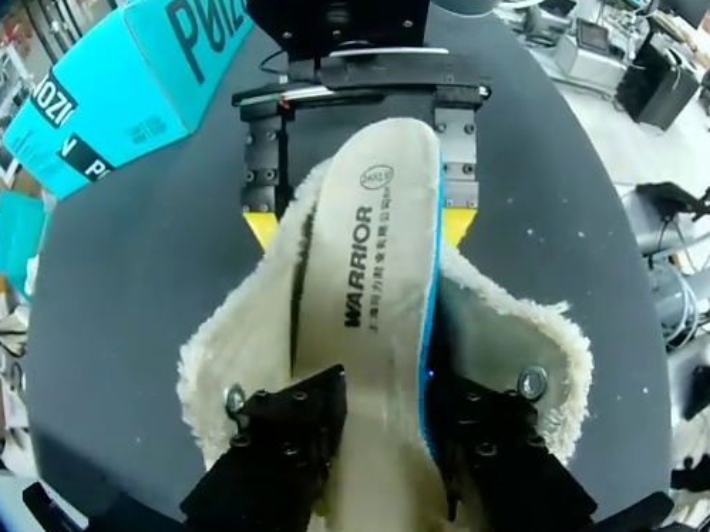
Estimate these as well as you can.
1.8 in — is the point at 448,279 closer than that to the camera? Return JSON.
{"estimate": false}
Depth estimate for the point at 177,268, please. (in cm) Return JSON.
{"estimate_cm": 19.2}
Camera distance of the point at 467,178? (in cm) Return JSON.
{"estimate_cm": 13.8}
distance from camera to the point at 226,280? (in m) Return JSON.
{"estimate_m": 0.185}
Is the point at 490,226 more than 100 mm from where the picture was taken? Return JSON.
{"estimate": true}
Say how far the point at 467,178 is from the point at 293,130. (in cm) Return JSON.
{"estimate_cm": 15.5}
